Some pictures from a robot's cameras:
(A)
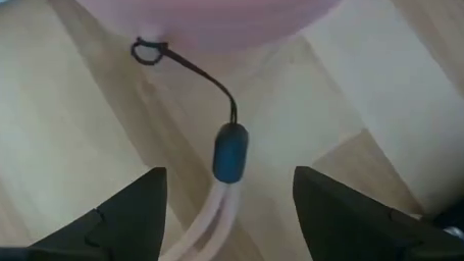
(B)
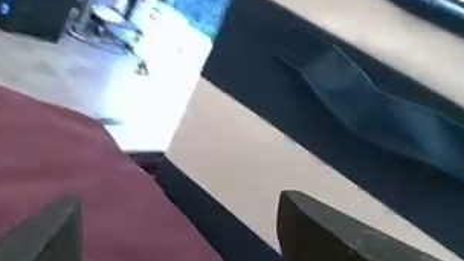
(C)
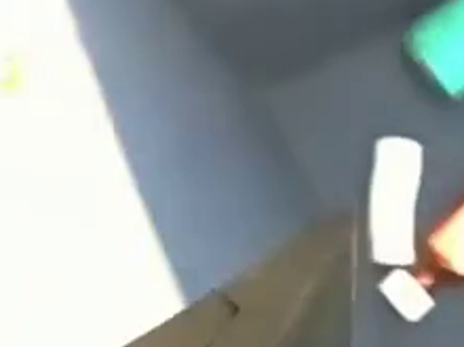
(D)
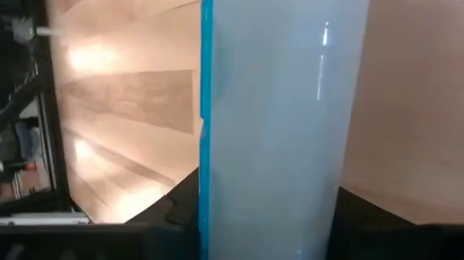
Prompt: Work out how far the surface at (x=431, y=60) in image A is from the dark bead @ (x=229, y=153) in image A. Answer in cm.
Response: 10.5cm.

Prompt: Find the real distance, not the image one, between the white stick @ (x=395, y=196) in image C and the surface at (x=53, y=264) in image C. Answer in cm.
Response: 22.4cm.

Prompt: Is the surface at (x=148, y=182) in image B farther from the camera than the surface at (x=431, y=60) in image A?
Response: Yes.

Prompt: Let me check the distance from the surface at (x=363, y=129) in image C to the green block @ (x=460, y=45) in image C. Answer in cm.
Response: 8.8cm.

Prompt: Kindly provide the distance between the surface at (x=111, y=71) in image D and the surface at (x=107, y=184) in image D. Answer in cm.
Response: 15.8cm.

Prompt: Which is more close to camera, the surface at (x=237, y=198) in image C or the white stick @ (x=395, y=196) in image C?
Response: The surface at (x=237, y=198) in image C.

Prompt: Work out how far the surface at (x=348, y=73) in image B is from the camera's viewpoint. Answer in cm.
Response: 28.0cm.

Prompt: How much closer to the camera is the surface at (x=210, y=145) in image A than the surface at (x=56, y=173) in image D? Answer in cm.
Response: 34.6cm.

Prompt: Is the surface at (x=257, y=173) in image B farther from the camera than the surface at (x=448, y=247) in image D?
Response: Yes.

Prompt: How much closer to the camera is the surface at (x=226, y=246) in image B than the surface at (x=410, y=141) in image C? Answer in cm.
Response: 11.6cm.

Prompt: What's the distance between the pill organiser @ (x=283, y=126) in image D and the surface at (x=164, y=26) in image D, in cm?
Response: 17.0cm.

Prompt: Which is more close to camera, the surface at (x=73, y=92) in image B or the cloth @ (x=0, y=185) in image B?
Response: The cloth @ (x=0, y=185) in image B.

